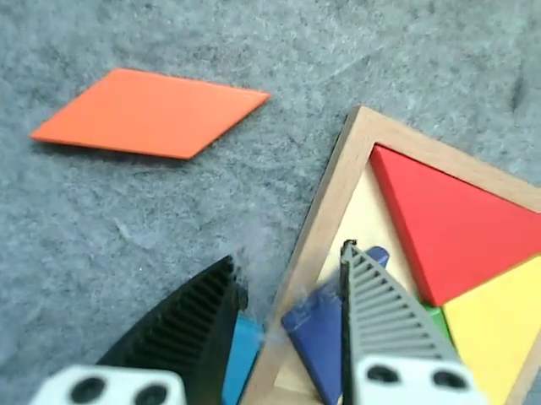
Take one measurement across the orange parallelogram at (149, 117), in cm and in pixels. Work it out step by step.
Physical size ≈ 2.5 cm
Edge pixels: (145, 154), (155, 73)
Size in the image = √((155 - 145)² + (154 - 73)²) = 82 px
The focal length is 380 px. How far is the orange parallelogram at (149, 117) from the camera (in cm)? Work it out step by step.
Depth = focal length × physical size / size in the image = 380 × 2.5 / 82 = 11.6 cm
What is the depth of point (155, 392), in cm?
7.3
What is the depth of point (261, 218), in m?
0.141
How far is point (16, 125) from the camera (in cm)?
12.3
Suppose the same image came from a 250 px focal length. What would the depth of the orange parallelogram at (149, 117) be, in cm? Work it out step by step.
Depth = focal length × physical size / size in the image = 250 × 2.5 / 82 = 7.6 cm
